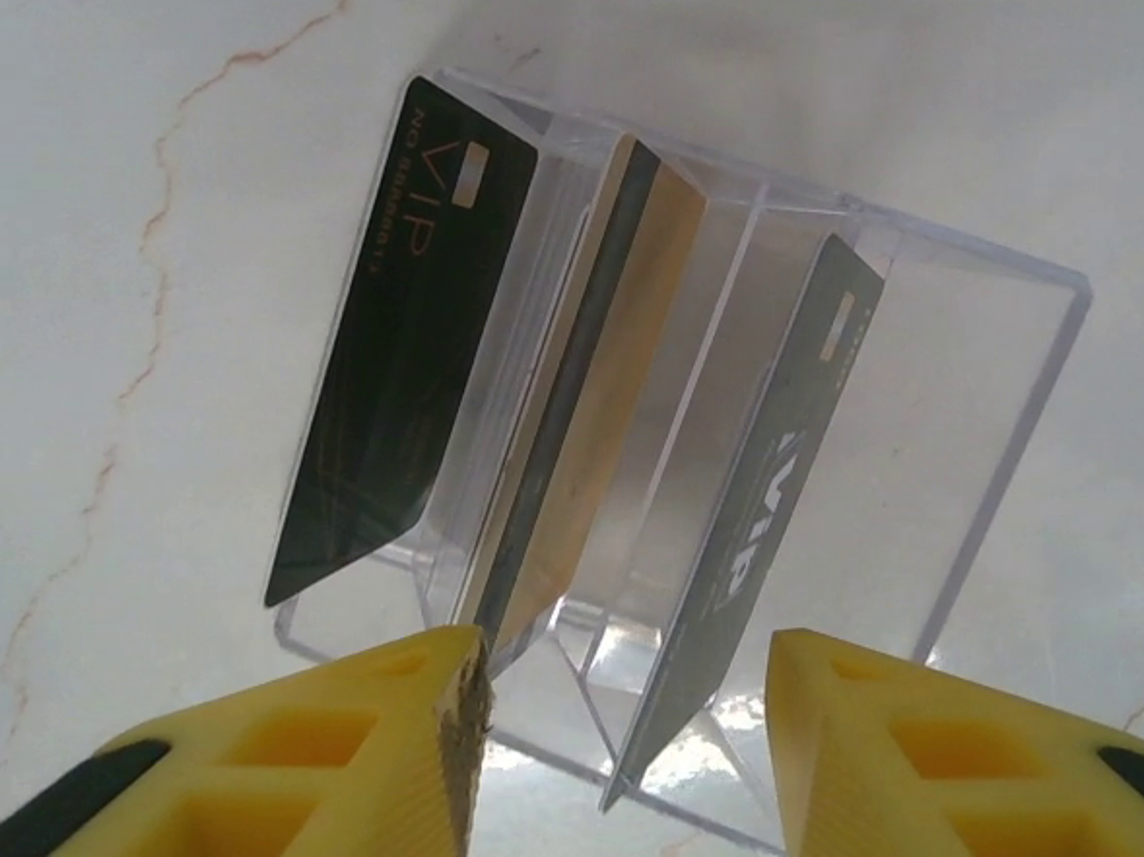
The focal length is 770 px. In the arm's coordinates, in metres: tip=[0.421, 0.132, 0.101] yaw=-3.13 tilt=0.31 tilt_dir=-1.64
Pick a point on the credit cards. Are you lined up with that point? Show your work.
Credit cards: pixel (399, 352)
Going straight down, the gripper lands at: (617, 480)
Error right in the image ≈ -0.038 m
Error up in the image ≈ 0.033 m
Image right, in the arm's axes = (cos(yaw), sin(yaw)) = (cos(-3.13), sin(-3.13)) = (-1.000, -0.012)
Image up, in the arm's axes = (-sin(yaw), cos(yaw)) = (0.012, -1.000)
Move = error right × image right + error up × image up = -0.038 × (-1.000, -0.012) + 0.033 × (0.012, -1.000) = (0.038, -0.033) m
New position = tip + move = (0.421, 0.132) + (0.038, -0.033) = (0.459, 0.099) m
Distance to move = √(0.038² + (-0.033)²) = 0.050 m
Lined up (within 0.02 m)? 0.050 ≥ 0.02, so no
